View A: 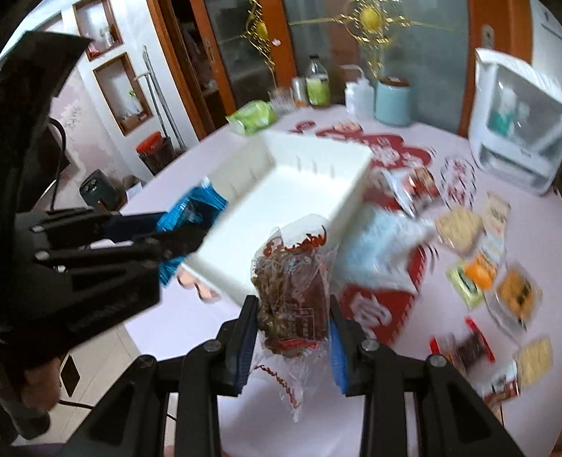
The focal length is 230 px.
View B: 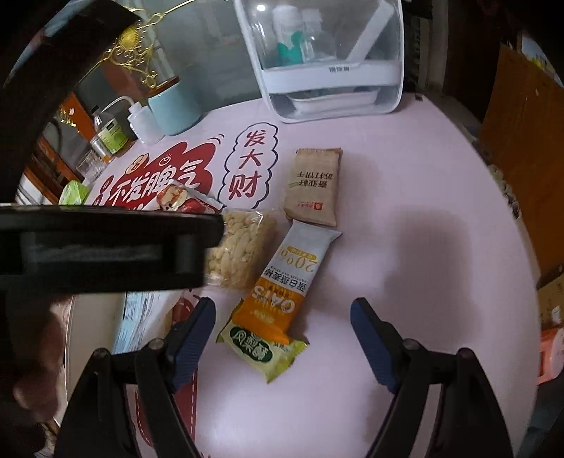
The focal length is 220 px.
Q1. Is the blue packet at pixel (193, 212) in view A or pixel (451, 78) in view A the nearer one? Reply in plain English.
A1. It looks like the blue packet at pixel (193, 212) in view A is nearer.

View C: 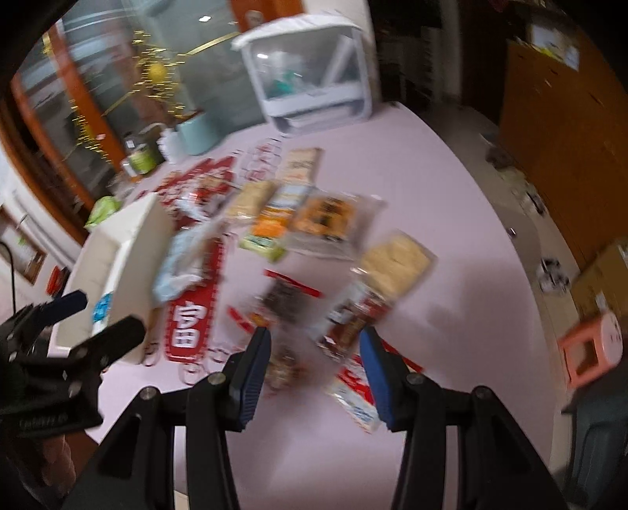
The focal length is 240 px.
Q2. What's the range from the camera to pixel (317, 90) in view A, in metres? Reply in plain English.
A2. About 0.646 metres.

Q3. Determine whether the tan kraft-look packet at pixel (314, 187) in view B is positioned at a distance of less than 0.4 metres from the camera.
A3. Yes

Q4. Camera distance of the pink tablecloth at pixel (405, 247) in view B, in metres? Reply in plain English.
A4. 0.199 metres.

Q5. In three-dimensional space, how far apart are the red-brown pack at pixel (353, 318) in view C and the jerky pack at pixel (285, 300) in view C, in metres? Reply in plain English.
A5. Approximately 0.078 metres.

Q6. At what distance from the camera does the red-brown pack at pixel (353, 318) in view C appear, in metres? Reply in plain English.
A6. Approximately 0.242 metres.

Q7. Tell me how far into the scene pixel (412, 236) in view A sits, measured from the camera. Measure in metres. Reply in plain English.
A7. Close to 0.286 metres.

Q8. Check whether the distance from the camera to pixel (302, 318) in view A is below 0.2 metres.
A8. Yes

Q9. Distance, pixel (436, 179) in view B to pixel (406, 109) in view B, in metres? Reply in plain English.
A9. About 0.210 metres.

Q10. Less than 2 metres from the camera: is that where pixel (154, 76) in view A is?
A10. Yes

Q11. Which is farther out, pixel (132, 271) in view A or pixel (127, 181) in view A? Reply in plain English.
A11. Probably pixel (127, 181) in view A.

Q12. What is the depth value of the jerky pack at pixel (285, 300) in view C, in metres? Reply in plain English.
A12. I'd say 0.265 metres.

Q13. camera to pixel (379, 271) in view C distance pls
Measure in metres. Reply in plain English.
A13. About 0.252 metres from the camera.

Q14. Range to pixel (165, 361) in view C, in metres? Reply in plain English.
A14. About 0.273 metres from the camera.

